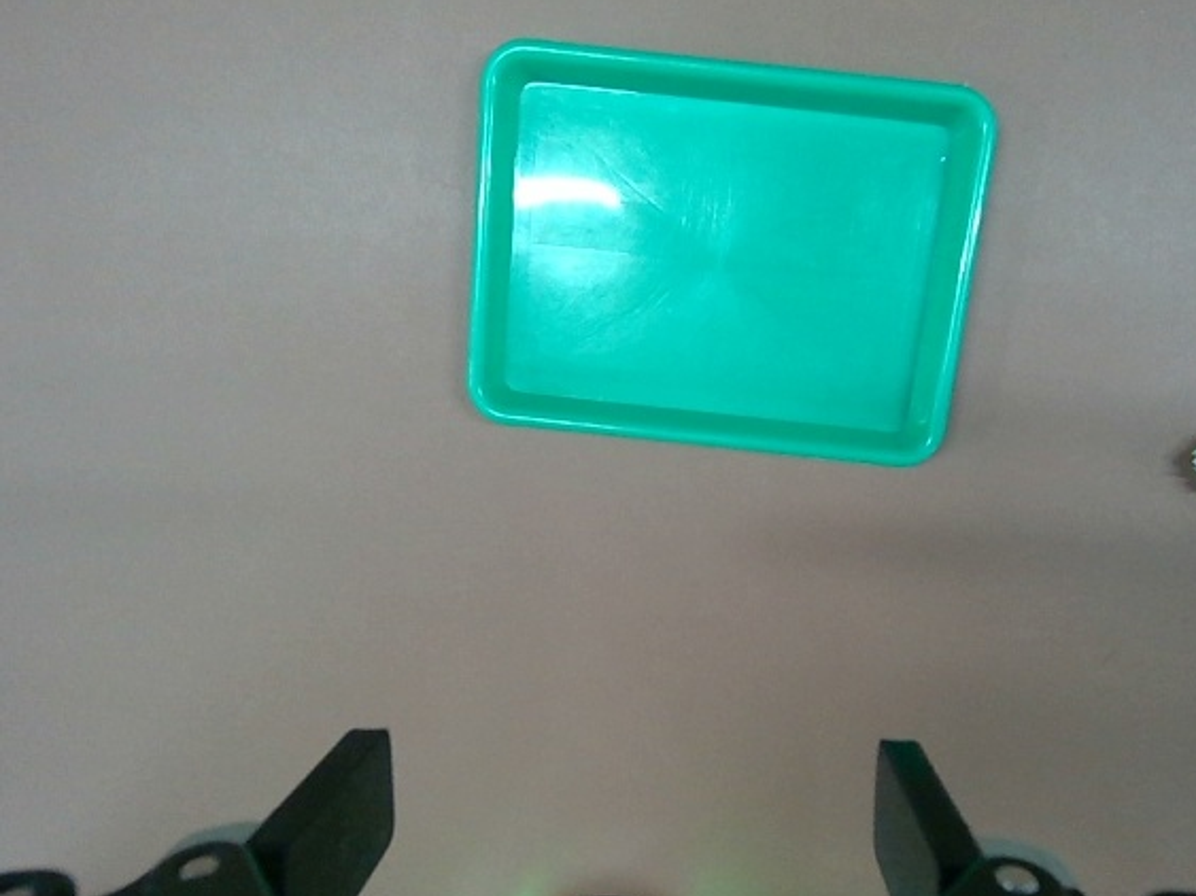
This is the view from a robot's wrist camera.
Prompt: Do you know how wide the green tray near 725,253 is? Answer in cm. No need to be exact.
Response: 33

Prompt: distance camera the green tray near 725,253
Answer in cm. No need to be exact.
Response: 57

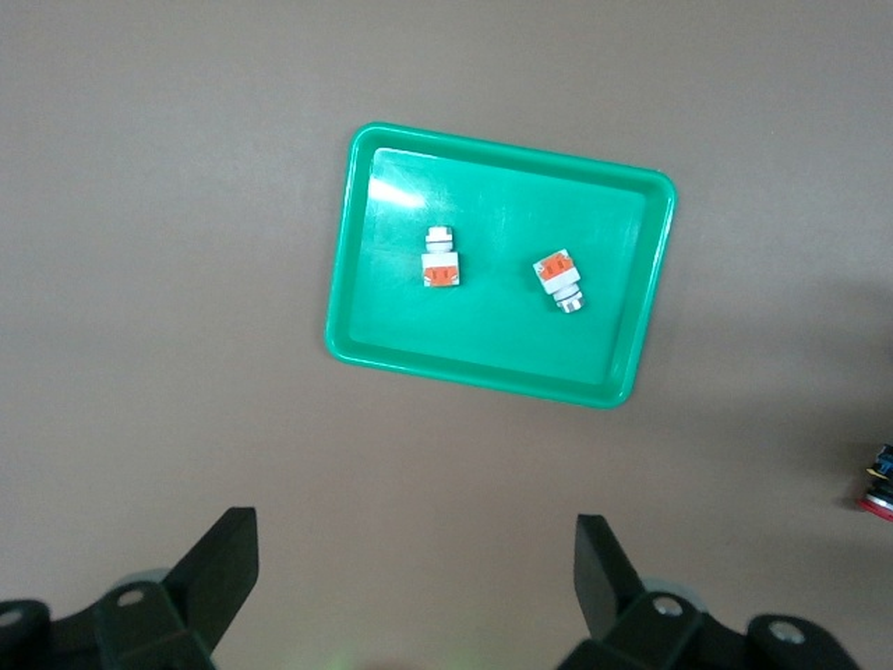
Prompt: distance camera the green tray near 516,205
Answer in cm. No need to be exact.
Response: 57

